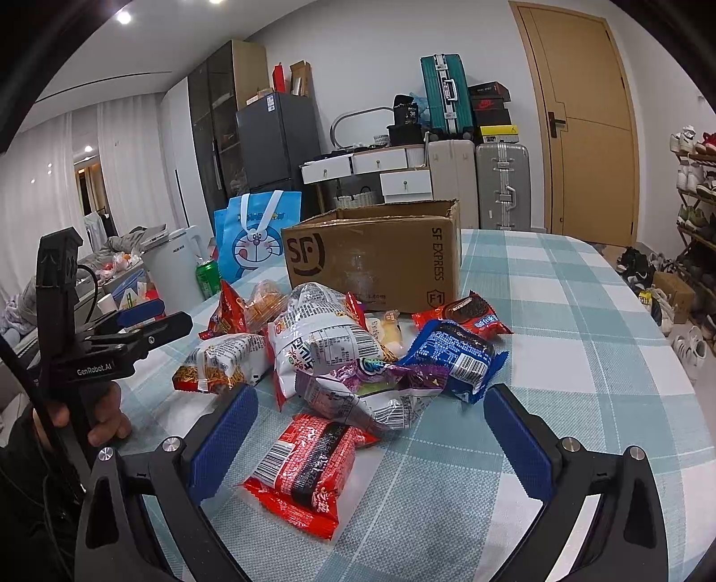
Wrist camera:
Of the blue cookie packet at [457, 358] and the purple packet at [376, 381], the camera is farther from the blue cookie packet.
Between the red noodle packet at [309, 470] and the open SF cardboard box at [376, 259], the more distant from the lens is the open SF cardboard box.
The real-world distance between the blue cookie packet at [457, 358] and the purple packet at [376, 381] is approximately 6.1 centimeters.
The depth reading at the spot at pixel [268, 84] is 193.1 centimeters.
